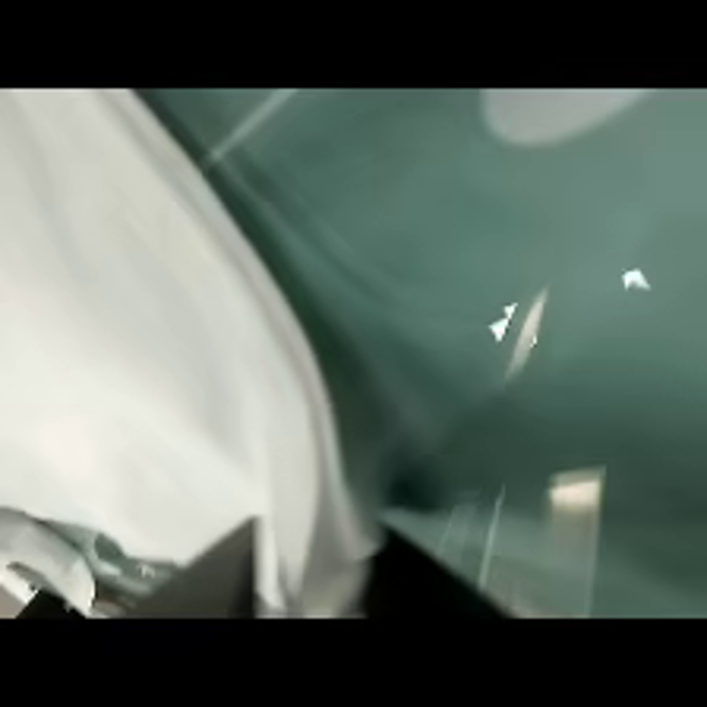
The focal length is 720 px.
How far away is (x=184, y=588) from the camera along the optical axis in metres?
0.142

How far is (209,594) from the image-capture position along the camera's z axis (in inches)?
5.47

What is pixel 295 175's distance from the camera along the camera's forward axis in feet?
0.372

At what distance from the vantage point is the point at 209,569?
152mm

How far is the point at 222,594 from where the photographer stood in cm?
13.9

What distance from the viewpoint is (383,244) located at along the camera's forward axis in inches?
4.55
